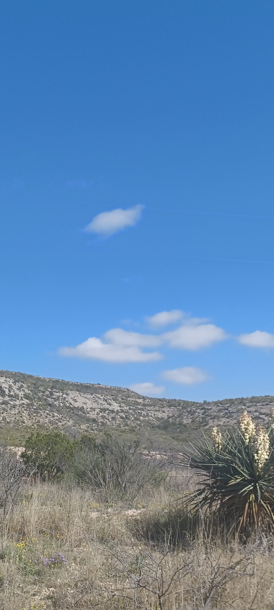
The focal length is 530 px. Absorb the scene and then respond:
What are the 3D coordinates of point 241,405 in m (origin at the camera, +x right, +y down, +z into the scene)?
(7.85, 7.70, 39.41)

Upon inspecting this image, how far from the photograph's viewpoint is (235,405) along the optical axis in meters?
39.9

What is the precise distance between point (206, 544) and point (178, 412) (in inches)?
1523

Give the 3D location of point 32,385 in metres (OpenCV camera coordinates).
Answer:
(-8.93, 7.14, 45.77)

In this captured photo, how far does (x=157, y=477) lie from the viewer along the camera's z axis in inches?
535

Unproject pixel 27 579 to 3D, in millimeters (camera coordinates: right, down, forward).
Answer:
(-1424, 3560, 6608)

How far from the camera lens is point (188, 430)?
112 feet

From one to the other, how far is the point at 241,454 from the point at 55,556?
3.05m

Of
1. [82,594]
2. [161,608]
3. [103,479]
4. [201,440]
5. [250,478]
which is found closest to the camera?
[161,608]

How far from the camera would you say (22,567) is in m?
7.00

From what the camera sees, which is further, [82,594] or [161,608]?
[82,594]

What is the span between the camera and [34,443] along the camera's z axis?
14.6 meters

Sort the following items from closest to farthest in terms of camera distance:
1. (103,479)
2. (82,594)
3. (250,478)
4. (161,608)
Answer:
1. (161,608)
2. (82,594)
3. (250,478)
4. (103,479)

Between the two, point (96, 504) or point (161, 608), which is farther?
point (96, 504)

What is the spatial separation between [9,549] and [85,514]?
2054 mm

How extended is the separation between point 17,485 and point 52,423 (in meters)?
25.4

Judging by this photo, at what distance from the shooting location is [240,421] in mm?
8318

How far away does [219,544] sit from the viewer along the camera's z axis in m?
6.94

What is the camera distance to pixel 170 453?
20656mm

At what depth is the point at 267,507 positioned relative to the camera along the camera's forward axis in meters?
7.15

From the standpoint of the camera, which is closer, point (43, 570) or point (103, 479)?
point (43, 570)

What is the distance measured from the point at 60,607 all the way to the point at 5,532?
9.59 ft

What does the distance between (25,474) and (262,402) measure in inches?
1168
